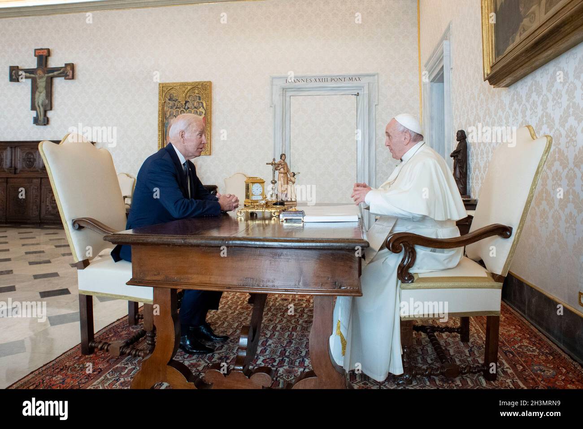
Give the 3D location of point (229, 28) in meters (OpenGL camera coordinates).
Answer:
(-1.22, 3.65, -7.87)

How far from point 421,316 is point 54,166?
2194 millimetres

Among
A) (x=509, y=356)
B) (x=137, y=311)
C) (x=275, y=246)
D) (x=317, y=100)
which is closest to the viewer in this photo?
(x=275, y=246)

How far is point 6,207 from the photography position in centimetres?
859

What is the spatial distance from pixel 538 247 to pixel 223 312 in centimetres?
254

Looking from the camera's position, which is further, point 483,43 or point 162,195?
point 483,43

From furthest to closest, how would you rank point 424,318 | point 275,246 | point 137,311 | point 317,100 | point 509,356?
1. point 317,100
2. point 137,311
3. point 509,356
4. point 424,318
5. point 275,246

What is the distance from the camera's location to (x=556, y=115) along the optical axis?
2752mm

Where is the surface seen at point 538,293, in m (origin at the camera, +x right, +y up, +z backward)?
(1.80, -0.57, -2.93)

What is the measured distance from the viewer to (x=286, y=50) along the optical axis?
7703 mm

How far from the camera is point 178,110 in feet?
26.3

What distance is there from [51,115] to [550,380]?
9.64 metres

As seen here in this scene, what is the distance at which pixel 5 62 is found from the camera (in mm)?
8797

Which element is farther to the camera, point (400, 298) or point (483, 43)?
point (483, 43)

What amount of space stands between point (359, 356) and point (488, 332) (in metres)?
0.70

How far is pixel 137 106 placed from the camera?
8234 millimetres

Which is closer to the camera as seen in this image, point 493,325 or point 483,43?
point 493,325

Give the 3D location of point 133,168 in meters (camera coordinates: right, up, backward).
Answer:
(-3.26, 0.95, -8.30)

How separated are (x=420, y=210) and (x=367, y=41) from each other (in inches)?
247

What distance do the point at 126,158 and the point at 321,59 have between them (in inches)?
174

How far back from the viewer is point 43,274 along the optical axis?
4.57 m

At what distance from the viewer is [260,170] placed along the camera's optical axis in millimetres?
7895

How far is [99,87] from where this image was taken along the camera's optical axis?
27.5 feet
